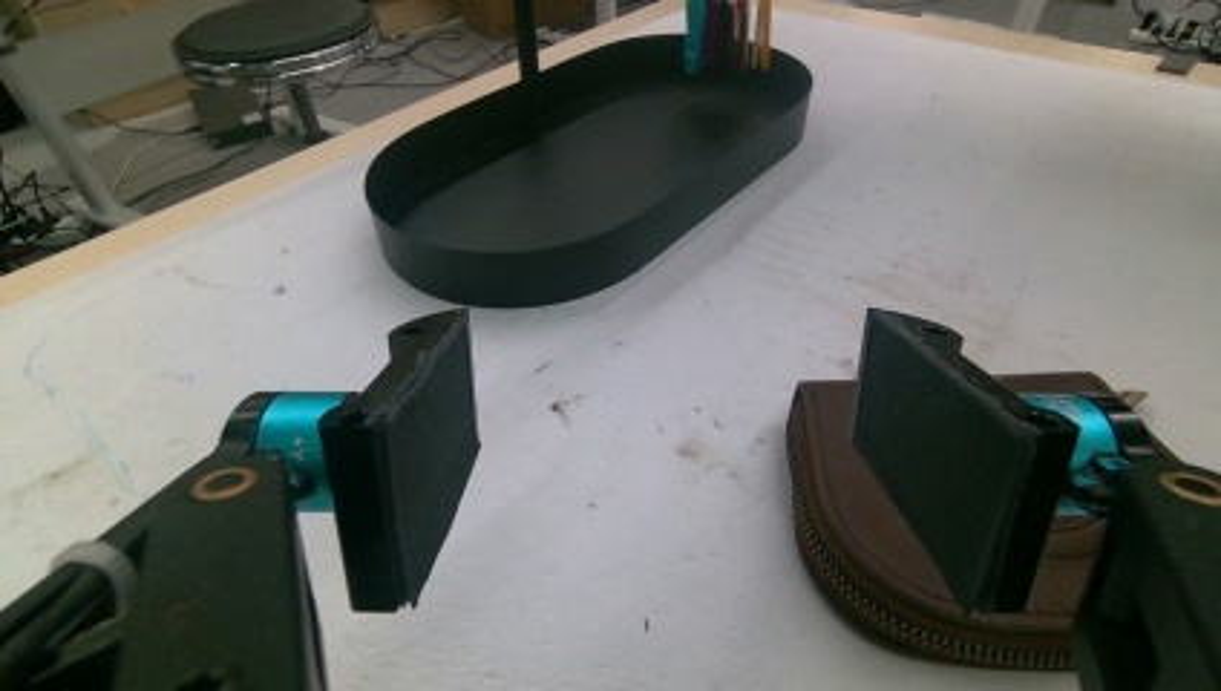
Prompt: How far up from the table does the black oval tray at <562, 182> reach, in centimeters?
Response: 3.0

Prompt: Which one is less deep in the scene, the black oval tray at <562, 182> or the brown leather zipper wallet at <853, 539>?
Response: brown leather zipper wallet

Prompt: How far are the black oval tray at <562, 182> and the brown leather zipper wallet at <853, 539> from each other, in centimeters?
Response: 25.7

